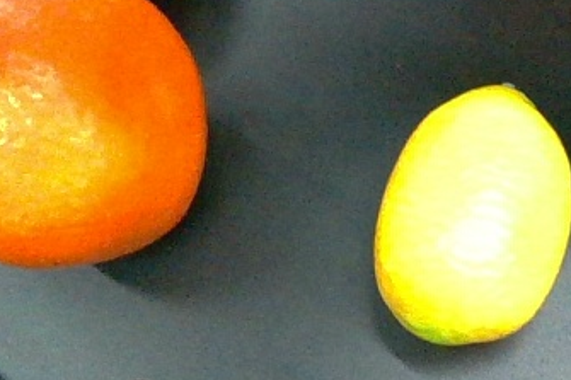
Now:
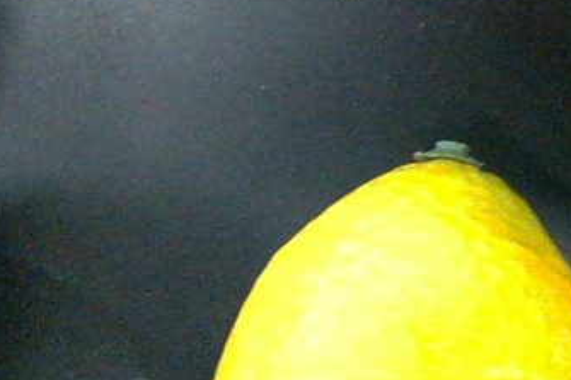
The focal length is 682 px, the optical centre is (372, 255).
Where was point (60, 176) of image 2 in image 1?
[273, 95]
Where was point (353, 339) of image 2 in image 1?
[481, 125]
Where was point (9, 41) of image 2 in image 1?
[246, 21]
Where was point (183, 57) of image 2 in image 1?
[353, 43]
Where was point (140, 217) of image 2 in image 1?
[321, 120]
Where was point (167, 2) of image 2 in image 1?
[346, 14]
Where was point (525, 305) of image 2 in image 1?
[547, 126]
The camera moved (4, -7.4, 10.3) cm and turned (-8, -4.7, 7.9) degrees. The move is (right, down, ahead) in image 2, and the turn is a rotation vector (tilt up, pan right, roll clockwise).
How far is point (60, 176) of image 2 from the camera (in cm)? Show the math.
Same point in image 1: (273, 95)
Lens distortion: small
Corrected for the turn = (273, 95) rotated by (8, 4.7, -7.9) degrees = (298, 5)
Parallax in x = 298 − 60 = 238 px
Pixels from centre = 298 − 372 = -74 px
Depth = (focal length × move right − pixels from centre × move ahead) / parallax = (682 × 4 − (-74) × 10.3) / 238 = (2728 − (-762.2)) / 238 = 3490.2 / 238 = 14.7 cm
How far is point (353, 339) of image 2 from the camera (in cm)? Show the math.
Same point in image 1: (481, 125)
Lens distortion: small
Corrected for the turn = (481, 125) rotated by (8, 4.7, -7.9) degrees = (518, 1)
Parallax in y = 1 − 339 = -338 px
Pixels from centre = 1 − 255 = -254 px
Depth = (focal length × move down − pixels from centre × move ahead) / parallax = (682 × (-7.4) − (-254) × 10.3) / (-338) = (-5046.8 − (-2616.2)) / (-338) = -2430.6 / (-338) = 7.2 cm
